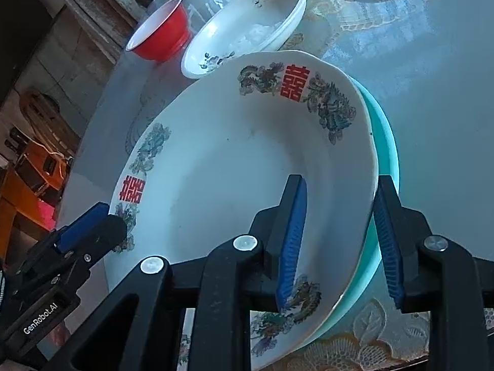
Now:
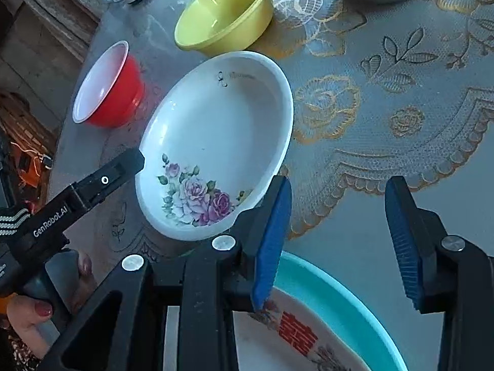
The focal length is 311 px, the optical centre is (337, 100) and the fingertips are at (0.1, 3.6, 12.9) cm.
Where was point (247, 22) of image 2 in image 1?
out of view
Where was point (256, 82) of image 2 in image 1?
out of view
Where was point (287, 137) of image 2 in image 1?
[301, 13]
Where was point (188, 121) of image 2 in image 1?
[228, 30]
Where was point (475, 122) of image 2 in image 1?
out of view
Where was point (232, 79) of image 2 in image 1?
[266, 0]
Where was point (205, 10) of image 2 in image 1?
out of view
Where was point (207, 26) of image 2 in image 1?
out of view
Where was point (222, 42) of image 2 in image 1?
out of view
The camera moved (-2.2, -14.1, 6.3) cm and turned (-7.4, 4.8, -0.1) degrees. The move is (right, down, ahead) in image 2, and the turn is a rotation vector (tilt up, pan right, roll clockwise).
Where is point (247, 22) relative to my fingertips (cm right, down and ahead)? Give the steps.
Same point in image 1: out of view, so can't triangulate
Depth ≈ 25.3 cm
Right of the camera ≈ -7.8 cm
Down from the camera ≈ -6.6 cm
From the fingertips = (right, down, depth) − fingertips = (-7.8, -6.6, 25.3) − (0.1, 3.6, 12.9) = (-7.9, -10.2, 12.4) cm
Would the fingertips close on that exact spot? no
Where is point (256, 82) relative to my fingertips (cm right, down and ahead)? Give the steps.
Same point in image 1: out of view, so can't triangulate
Depth ≈ 23.6 cm
Right of the camera ≈ -6.3 cm
Down from the camera ≈ -1.3 cm
From the fingertips = (right, down, depth) − fingertips = (-6.3, -1.3, 23.6) − (0.1, 3.6, 12.9) = (-6.4, -4.9, 10.7) cm
Would the fingertips close on that exact spot? no
